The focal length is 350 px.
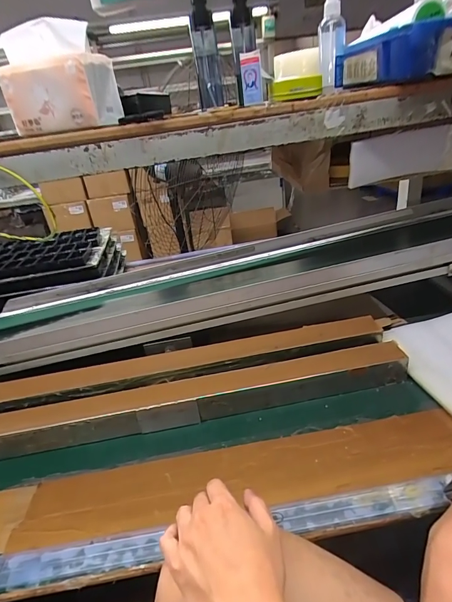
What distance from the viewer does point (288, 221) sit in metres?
2.81

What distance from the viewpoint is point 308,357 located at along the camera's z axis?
1.931ft

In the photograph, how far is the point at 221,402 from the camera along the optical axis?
0.55m

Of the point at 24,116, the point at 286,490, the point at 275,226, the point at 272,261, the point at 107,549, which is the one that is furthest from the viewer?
the point at 275,226

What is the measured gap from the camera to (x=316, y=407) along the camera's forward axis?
559 mm

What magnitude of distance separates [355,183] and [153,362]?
45.4 cm

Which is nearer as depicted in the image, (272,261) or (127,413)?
(127,413)

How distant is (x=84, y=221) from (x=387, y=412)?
2.36 meters

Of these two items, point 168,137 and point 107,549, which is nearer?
point 107,549

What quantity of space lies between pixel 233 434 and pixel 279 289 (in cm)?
26.8

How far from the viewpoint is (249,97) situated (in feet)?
1.58

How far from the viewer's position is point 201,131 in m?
0.48

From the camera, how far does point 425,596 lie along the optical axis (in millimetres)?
323

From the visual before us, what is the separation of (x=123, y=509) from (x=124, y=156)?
0.48 metres

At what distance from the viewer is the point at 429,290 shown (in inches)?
29.12

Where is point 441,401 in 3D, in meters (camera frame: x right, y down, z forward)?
(0.331, 0.154, 0.534)

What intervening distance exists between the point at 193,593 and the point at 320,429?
29.5cm

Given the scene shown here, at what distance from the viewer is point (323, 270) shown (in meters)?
0.63

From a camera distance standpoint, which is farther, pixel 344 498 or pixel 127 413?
pixel 127 413

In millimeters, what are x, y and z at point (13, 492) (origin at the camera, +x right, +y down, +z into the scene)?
(-299, 270, 491)

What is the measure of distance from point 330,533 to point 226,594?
183 millimetres

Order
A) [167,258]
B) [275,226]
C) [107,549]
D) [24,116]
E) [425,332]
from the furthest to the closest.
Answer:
[275,226], [167,258], [425,332], [24,116], [107,549]

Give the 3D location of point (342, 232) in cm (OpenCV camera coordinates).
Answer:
(26.9, -15.9, 80.8)
